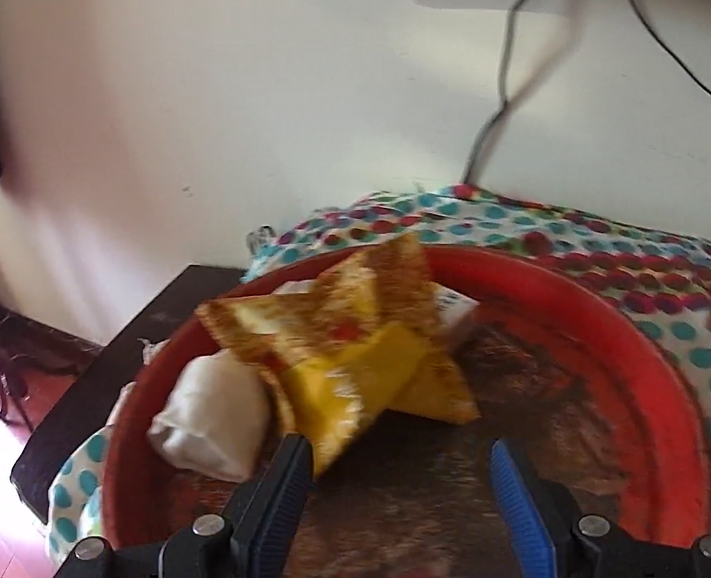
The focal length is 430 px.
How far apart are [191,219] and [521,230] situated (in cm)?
52.9

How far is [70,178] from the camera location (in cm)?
75.7

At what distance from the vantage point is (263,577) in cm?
6.5

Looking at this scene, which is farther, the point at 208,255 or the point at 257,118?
the point at 208,255

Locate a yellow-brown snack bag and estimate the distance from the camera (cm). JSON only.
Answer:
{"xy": [353, 357], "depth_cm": 19.7}

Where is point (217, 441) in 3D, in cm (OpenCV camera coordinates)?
(-6.8, 7.1, 18.7)

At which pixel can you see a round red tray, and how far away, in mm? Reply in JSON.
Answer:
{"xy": [678, 398], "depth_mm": 176}

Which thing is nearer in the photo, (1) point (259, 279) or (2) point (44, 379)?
(1) point (259, 279)

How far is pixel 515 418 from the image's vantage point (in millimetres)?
224

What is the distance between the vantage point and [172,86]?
1.788 feet

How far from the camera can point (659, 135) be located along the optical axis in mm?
345

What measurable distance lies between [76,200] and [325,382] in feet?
2.941

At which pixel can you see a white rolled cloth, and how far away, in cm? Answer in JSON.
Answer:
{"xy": [212, 416], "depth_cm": 19.3}

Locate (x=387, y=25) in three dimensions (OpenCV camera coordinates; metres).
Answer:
(0.027, -0.292, 0.404)

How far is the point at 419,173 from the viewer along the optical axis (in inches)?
19.39

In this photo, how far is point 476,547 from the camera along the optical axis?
6.48 inches

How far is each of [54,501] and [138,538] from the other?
22.1 centimetres

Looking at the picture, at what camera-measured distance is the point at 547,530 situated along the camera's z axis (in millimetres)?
66

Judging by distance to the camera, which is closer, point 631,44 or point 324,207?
point 631,44

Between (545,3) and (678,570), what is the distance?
459 mm

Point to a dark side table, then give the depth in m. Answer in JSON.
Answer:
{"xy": [84, 405], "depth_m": 0.468}
